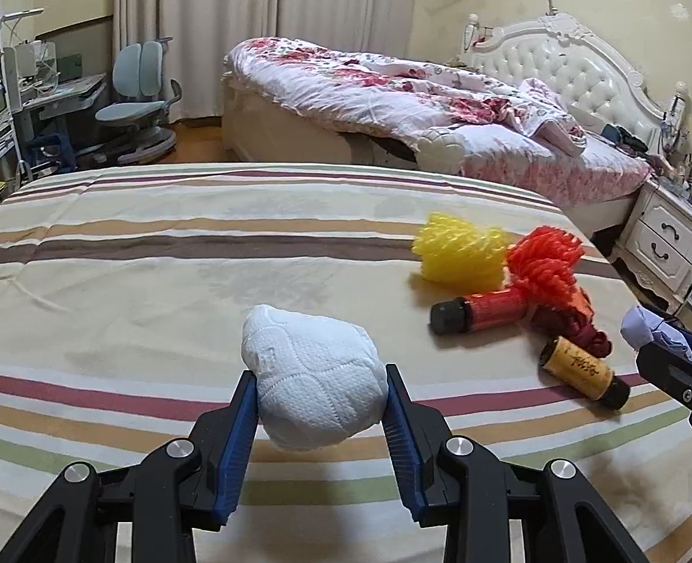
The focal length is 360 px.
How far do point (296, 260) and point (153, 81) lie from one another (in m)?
2.292

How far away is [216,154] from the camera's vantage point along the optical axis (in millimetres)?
2028

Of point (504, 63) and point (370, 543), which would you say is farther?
point (504, 63)

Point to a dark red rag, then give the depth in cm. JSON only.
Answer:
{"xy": [585, 332], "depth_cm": 20.0}

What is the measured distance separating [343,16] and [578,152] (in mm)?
2405

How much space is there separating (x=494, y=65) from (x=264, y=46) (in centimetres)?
180.9

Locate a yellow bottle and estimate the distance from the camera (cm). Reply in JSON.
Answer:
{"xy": [583, 373], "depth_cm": 18.1}

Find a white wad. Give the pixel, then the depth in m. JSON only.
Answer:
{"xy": [314, 379], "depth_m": 0.097}

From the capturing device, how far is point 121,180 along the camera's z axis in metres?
0.341

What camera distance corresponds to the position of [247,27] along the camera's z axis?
2.087 m

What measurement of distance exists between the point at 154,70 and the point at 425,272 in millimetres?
2338

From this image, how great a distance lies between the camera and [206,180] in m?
0.350

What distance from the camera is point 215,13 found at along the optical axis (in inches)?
75.18

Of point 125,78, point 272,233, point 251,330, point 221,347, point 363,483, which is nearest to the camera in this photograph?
point 251,330

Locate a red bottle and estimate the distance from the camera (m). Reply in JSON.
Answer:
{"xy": [480, 310], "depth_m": 0.209}

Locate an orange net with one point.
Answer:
(547,267)

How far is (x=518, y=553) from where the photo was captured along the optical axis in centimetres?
11.2

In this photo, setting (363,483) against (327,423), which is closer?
(327,423)

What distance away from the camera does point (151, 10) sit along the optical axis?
1.664 m

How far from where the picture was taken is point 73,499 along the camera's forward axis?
0.152ft

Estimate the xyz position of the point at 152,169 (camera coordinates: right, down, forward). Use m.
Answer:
(-0.230, -0.138, 0.370)

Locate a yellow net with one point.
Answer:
(460,255)

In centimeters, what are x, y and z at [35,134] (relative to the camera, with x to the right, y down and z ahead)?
(-165.8, -82.6, 126.5)
